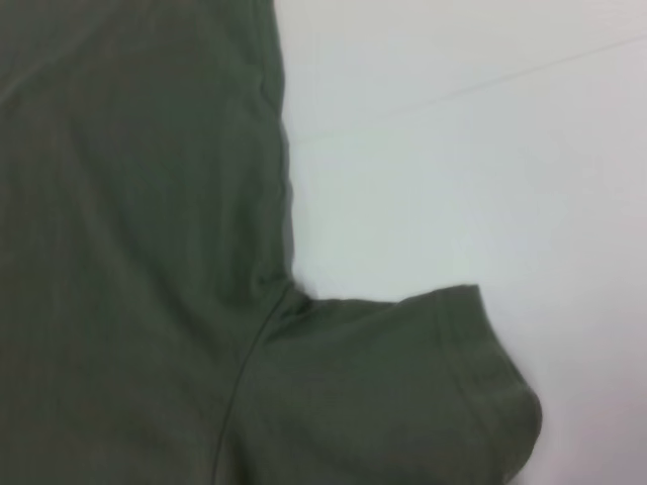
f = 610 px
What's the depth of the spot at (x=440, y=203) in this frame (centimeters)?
31.1 cm
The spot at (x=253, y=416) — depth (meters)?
0.283 m
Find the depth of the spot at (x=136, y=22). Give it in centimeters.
45.7 cm
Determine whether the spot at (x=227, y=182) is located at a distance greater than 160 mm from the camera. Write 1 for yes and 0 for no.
1
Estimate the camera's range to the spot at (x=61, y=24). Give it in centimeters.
48.6 cm
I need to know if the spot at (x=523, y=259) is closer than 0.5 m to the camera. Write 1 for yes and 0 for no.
1
